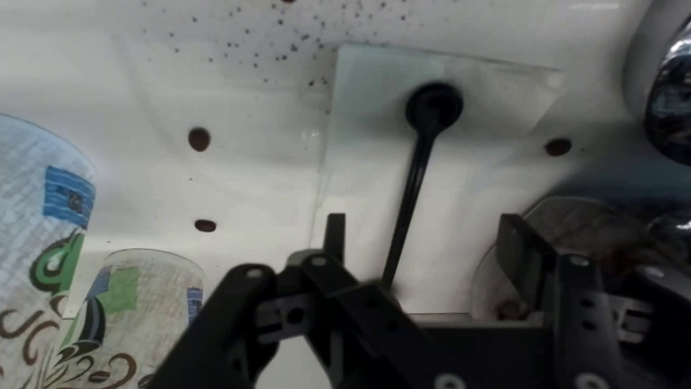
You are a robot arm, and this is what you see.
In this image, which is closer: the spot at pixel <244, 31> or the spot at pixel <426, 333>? the spot at pixel <426, 333>
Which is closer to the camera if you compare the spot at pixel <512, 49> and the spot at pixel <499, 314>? The spot at pixel <512, 49>, by the look of it.
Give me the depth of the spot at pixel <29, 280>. The depth is 0.130 metres.
